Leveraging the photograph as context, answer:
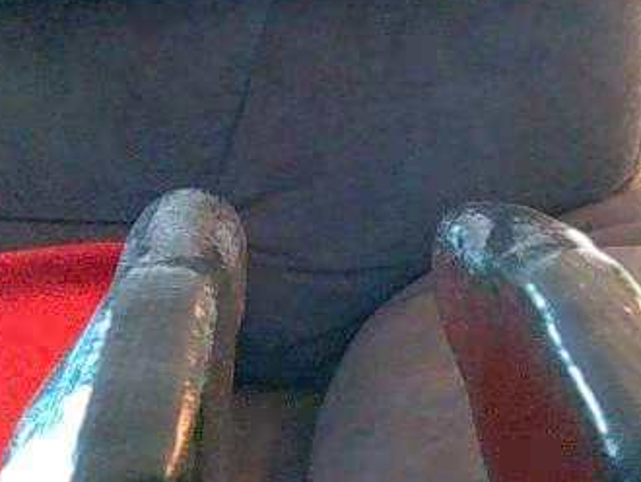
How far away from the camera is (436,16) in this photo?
1.695 feet

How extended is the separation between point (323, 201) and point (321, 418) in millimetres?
145

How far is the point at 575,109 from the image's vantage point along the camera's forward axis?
0.513m

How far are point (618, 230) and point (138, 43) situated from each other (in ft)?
1.163

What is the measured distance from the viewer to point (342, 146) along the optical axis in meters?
0.532

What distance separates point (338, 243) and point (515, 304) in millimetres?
466

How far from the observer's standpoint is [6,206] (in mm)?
603

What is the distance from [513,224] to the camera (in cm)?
8.7

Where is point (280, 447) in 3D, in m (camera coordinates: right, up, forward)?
(-0.027, -0.134, 0.511)

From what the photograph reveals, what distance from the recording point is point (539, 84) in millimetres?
509

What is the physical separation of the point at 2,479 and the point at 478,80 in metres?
0.488

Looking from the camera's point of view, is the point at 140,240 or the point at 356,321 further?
the point at 356,321

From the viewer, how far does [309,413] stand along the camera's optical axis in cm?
54.2

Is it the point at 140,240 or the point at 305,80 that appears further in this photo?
the point at 305,80

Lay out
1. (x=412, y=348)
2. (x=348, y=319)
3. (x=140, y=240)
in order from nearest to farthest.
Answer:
(x=140, y=240) → (x=412, y=348) → (x=348, y=319)

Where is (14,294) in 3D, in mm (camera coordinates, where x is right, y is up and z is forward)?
(-197, -34, 488)

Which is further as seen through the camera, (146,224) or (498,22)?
(498,22)

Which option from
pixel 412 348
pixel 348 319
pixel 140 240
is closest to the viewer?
pixel 140 240

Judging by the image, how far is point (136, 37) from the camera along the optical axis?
1.855ft

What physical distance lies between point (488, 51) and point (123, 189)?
27.7 cm

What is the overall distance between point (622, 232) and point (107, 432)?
492 mm

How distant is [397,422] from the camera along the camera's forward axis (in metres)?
0.417

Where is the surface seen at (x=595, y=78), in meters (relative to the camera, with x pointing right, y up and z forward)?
(0.175, 0.104, 0.512)
